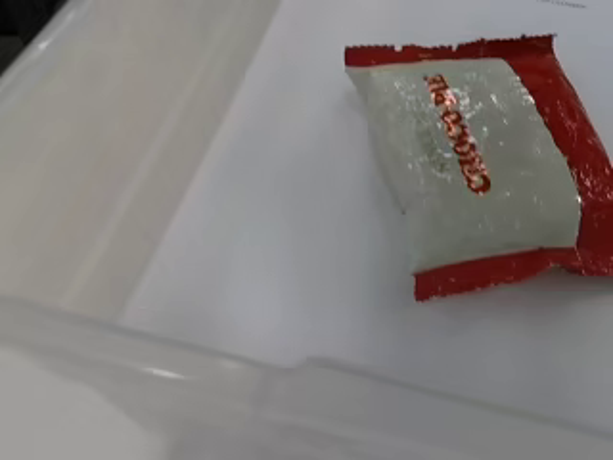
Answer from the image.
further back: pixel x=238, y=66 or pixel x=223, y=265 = pixel x=238, y=66
